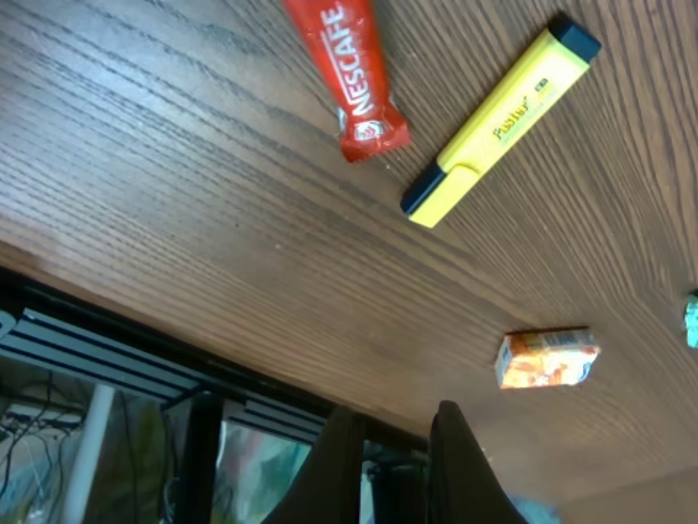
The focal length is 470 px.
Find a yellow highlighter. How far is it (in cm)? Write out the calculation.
Pixel: (551, 64)
Edge pixels: (409, 218), (583, 30)
Span in pixels = √((583 − 409)² + (218 − 30)²) = 256 px
Actual span ≈ 11.4 cm
Distance = focal length × actual span / span in pixels = 470 × 11.4 / 256 = 20.9 cm
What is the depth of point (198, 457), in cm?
34.1
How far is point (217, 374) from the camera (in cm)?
35.9
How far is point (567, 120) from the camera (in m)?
0.231
